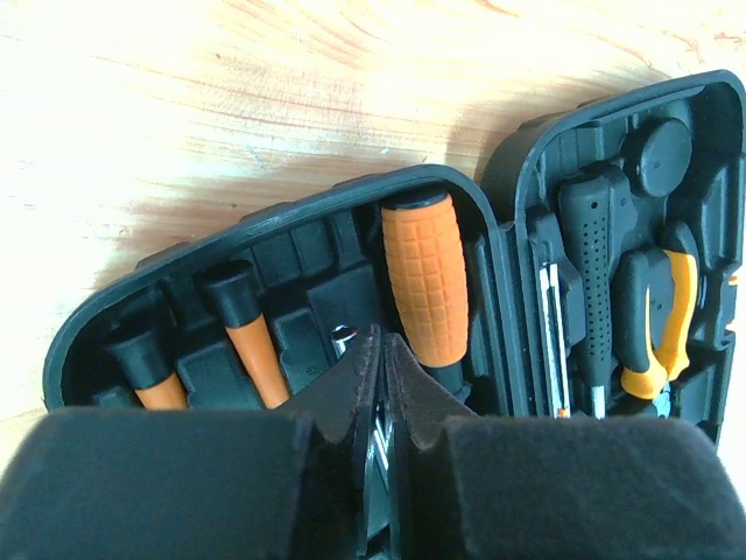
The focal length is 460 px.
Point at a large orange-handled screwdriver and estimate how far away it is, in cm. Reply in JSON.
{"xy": [133, 347], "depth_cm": 11.9}
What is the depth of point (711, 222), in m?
0.215
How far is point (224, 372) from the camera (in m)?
0.134
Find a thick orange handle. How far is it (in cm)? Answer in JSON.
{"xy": [252, 341], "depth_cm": 13.2}
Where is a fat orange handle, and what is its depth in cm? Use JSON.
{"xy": [421, 228], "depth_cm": 13.8}
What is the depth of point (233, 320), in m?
0.128
